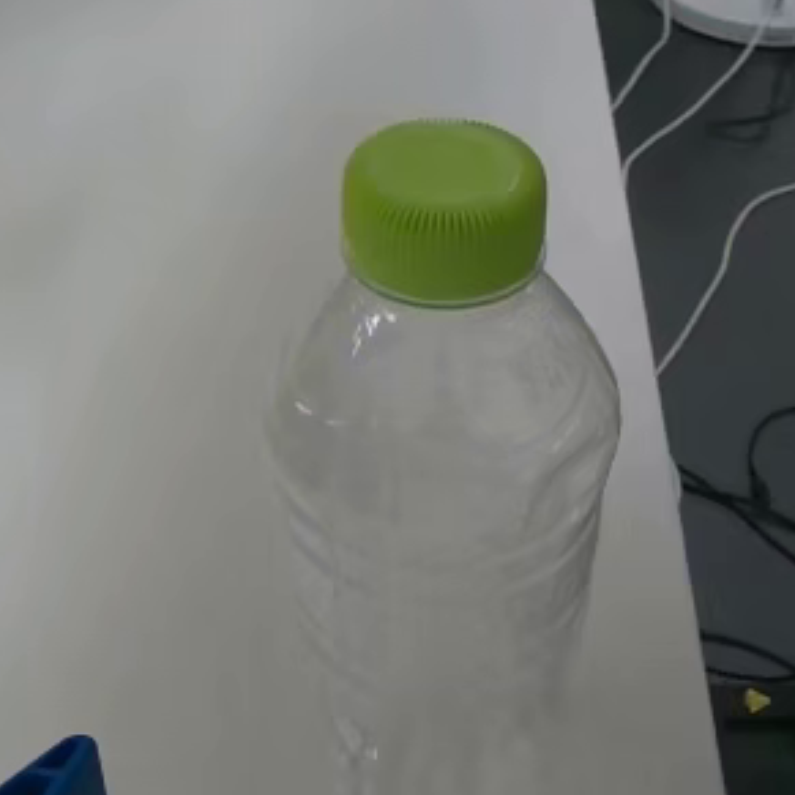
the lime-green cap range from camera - 15.3cm
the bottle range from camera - 17.4cm
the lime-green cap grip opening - 3.0cm
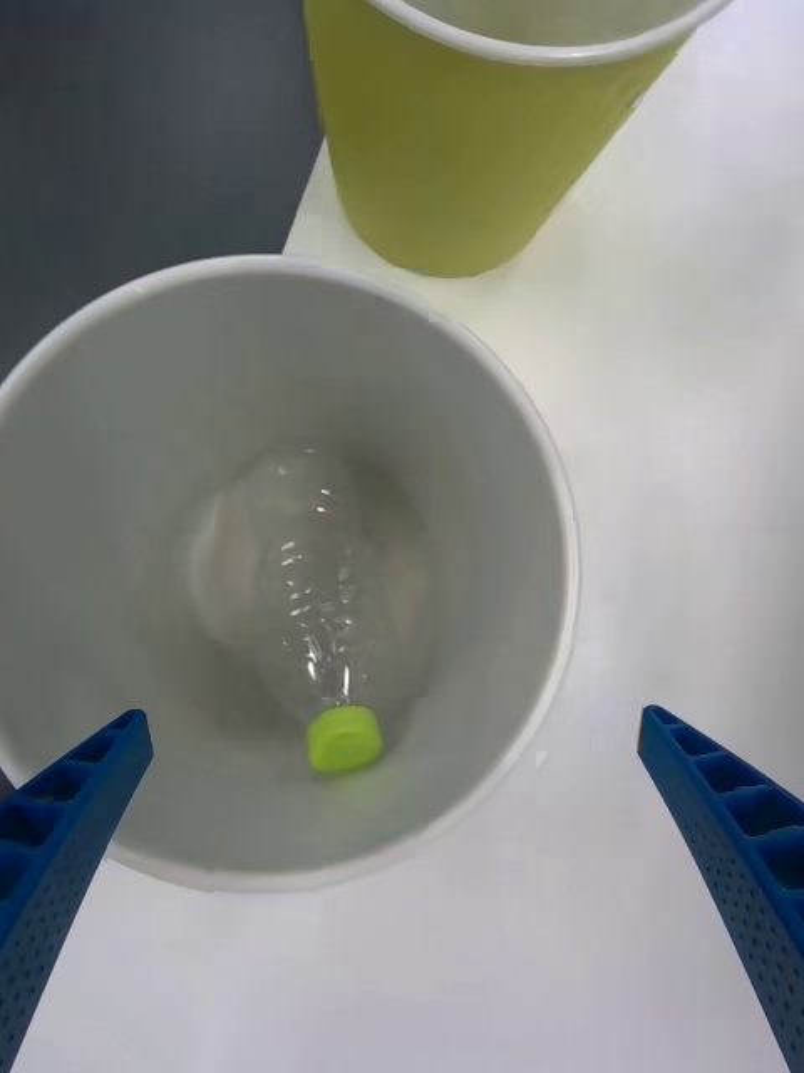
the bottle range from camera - 41.6cm
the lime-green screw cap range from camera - 29.8cm
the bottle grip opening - 11.2cm
